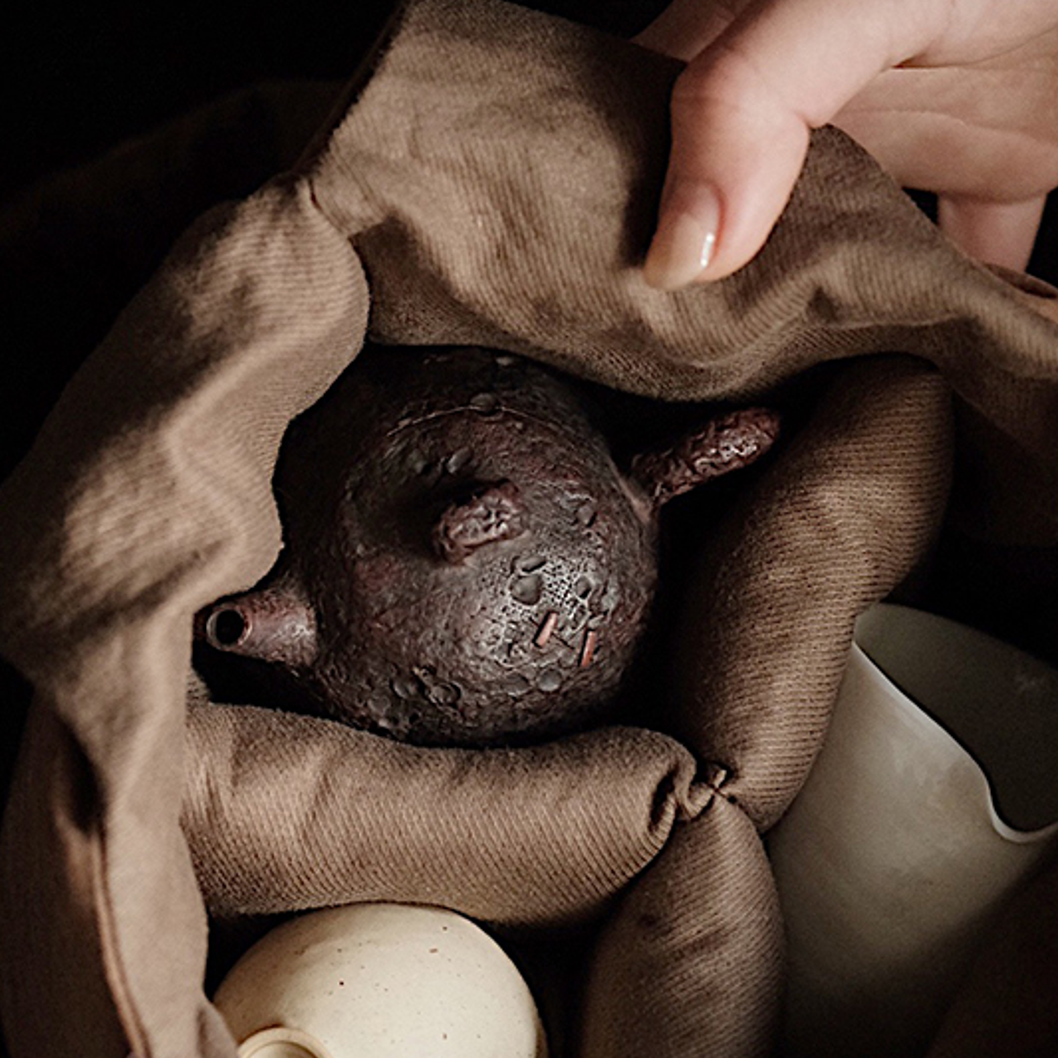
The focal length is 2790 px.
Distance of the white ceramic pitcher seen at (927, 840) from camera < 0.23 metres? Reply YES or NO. NO
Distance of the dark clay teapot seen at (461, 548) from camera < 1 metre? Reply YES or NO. YES
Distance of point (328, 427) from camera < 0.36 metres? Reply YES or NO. NO
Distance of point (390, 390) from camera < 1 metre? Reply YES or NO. YES
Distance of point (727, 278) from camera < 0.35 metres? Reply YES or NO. NO
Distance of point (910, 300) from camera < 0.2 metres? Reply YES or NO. NO
